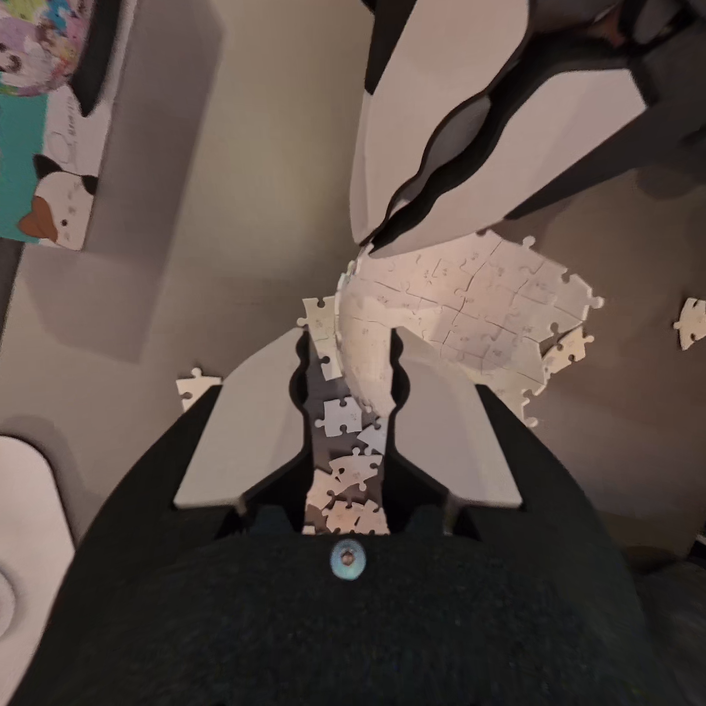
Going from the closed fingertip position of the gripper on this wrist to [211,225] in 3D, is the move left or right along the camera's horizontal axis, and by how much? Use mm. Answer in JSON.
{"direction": "left", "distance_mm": 88}

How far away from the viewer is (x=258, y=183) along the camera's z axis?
186mm

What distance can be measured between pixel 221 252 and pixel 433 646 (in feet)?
0.679

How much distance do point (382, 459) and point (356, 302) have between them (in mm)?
133

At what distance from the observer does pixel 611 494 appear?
10.13 inches

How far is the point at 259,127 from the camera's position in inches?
7.12

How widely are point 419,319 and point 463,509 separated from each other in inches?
5.83

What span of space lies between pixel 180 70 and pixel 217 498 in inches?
9.19

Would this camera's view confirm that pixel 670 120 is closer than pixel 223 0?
Yes

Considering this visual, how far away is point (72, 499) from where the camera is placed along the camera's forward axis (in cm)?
20.8

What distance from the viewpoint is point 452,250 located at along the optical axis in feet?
0.571

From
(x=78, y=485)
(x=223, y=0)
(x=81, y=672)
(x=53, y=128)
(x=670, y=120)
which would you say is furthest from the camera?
(x=78, y=485)

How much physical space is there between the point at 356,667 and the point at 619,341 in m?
0.289

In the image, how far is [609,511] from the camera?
260mm

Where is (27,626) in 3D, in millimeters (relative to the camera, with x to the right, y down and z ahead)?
(-237, 199, 216)

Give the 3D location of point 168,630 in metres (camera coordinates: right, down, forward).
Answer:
(-0.026, 0.039, 0.042)

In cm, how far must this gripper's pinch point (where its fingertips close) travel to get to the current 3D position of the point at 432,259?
7.6

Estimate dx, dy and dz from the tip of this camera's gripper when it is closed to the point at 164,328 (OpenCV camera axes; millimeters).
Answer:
(-123, -6, 52)

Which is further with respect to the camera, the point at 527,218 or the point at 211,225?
the point at 527,218

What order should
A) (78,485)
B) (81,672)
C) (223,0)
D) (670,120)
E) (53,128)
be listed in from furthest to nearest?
(78,485), (223,0), (53,128), (670,120), (81,672)

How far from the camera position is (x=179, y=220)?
0.607 feet

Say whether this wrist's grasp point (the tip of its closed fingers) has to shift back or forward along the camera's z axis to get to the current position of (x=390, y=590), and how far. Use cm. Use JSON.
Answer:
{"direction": "back", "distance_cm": 9.8}

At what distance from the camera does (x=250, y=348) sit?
20.4 centimetres

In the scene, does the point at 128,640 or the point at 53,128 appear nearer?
the point at 128,640

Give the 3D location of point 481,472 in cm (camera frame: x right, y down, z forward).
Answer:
(2.9, 2.7, 6.7)

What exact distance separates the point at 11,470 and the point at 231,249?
0.207 meters

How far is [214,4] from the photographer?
0.167m
